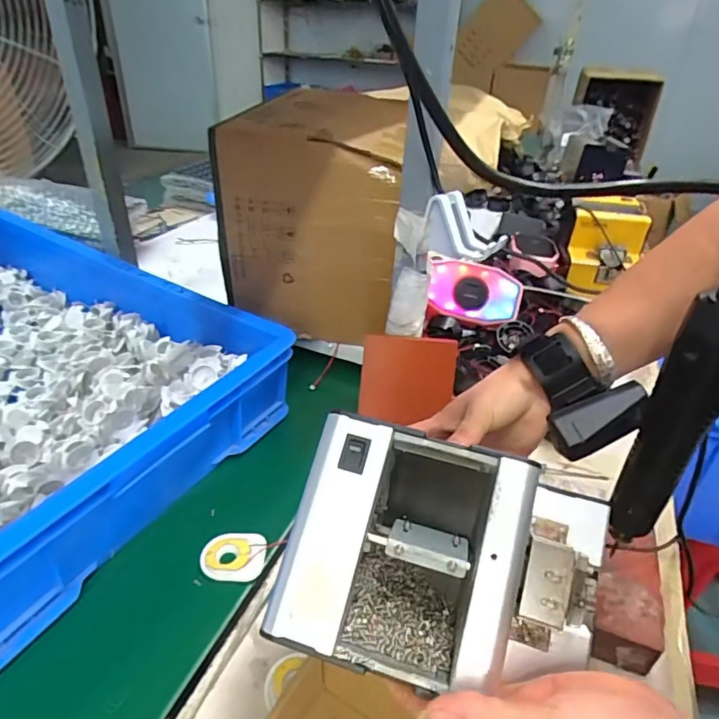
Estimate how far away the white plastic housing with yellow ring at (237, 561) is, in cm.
47.6
